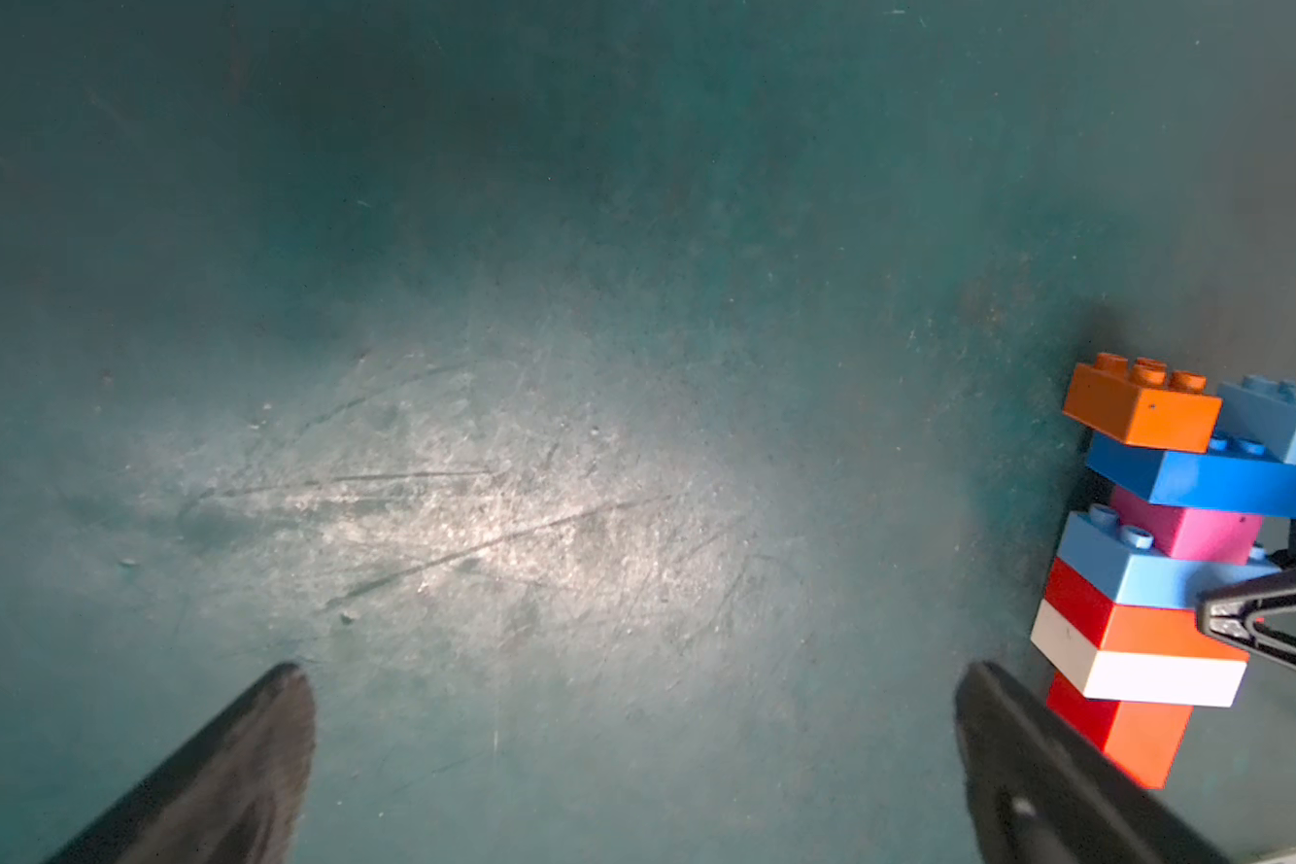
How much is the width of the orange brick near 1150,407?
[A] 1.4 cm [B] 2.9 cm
B
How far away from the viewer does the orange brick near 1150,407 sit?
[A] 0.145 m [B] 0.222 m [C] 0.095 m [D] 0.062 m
B
